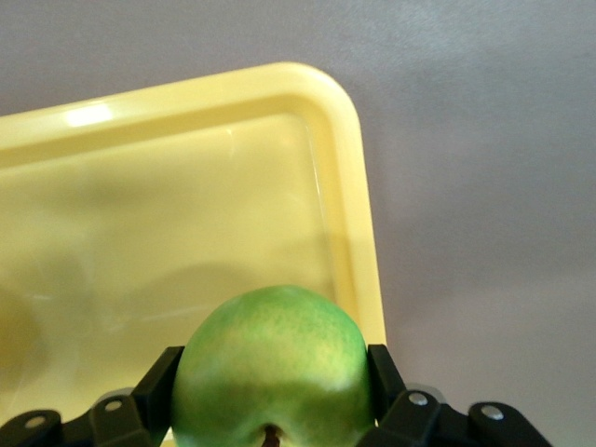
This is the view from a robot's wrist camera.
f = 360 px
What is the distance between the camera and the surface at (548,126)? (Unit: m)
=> 0.217 m
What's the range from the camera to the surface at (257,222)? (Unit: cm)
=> 21.9 cm
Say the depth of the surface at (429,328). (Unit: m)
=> 0.258 m
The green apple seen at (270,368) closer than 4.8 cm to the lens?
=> nope
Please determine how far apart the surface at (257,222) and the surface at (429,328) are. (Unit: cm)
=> 14.6 cm
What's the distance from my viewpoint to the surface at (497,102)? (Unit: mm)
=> 211 mm
